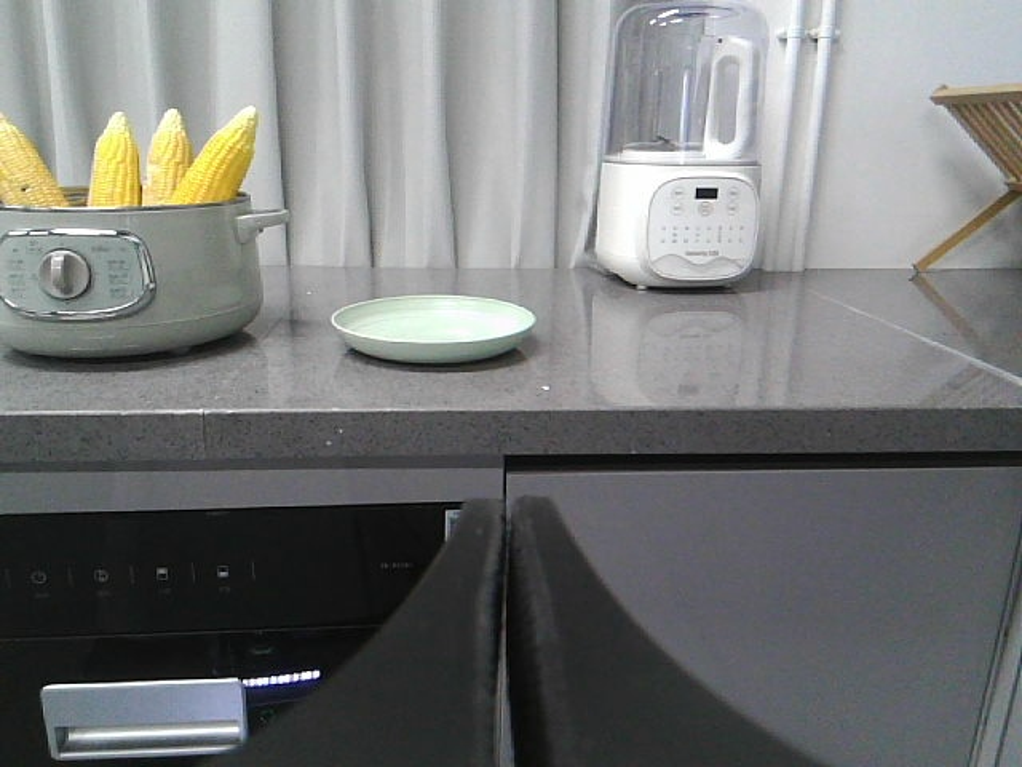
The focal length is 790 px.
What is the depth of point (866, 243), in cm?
126.4
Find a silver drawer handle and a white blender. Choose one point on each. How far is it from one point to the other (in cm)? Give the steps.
Silver drawer handle: pixel (179, 718), depth ~ 67.9 cm
White blender: pixel (679, 171), depth ~ 99.9 cm
Difference across the image ~ 73.2 cm
Depth difference = 99.9 - 67.9 = 32.0 cm
Straight-line distance = sqrt(difference across the image**2 + depth difference**2) = sqrt(73.2**2 + 32.0**2) = 79.9 cm
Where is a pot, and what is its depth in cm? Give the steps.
Position in the image: (98, 280)
Edge pixels: (144, 206), (144, 352)
Size in the image = 352 - 206 = 146 px
True size ~ 12.3 cm
Depth = focal length * true size / size in the image = 790 * 12.3 / 146 = 66.6 cm
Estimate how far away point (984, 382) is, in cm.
70.0
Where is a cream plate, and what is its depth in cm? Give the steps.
Position in the image: (409, 326)
Edge pixels: (339, 329), (529, 329)
Size in the image = 529 - 339 = 190 px
True size ~ 18.4 cm
Depth = focal length * true size / size in the image = 790 * 18.4 / 190 = 76.5 cm
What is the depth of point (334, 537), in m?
0.646
